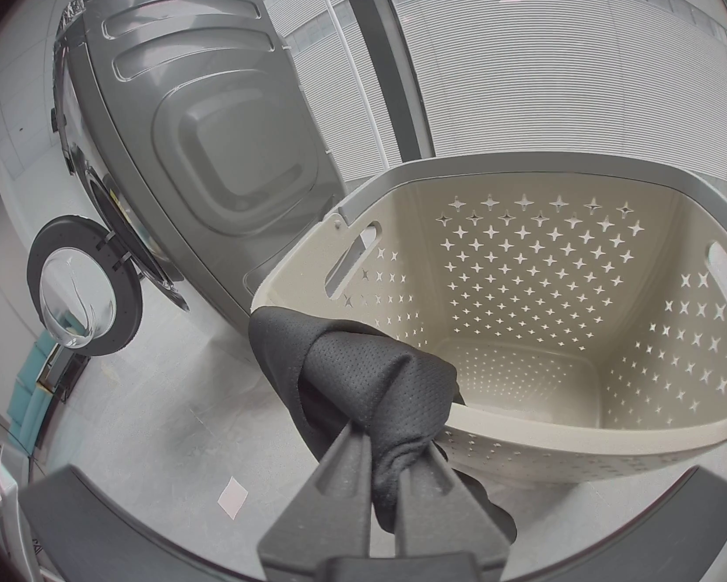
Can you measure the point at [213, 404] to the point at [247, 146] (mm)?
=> around 653 mm
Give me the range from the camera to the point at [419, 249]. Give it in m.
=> around 0.311 m
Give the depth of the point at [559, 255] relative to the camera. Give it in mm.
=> around 219 mm
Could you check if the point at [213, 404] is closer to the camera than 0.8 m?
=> yes
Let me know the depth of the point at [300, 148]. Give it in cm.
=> around 39.2 cm
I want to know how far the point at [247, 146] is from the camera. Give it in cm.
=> around 30.3 cm
